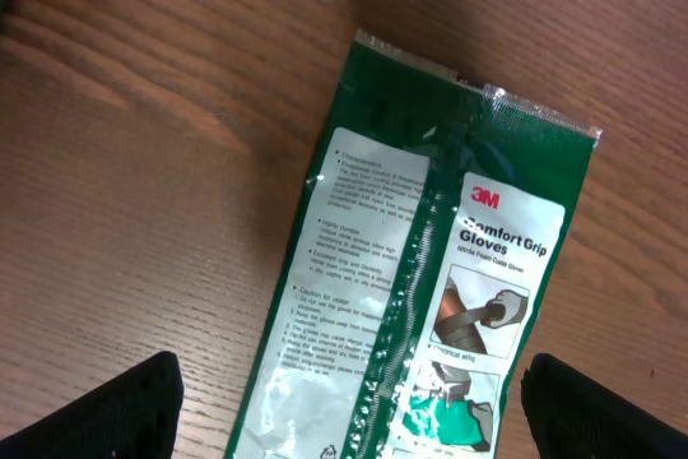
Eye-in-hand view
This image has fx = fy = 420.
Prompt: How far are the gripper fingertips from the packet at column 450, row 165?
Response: 14.1 centimetres.

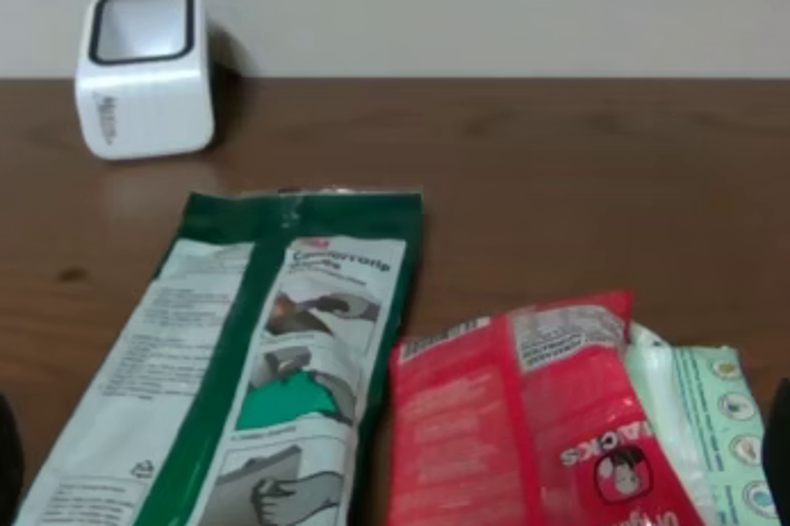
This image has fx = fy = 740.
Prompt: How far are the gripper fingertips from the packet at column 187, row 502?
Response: 19.5 centimetres.

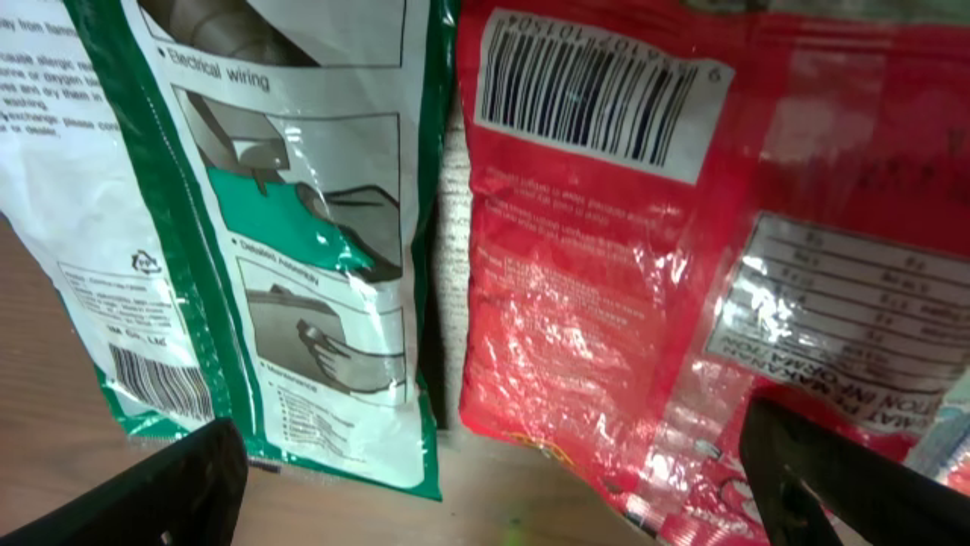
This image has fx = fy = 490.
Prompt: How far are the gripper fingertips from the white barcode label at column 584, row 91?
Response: 6.8 centimetres.

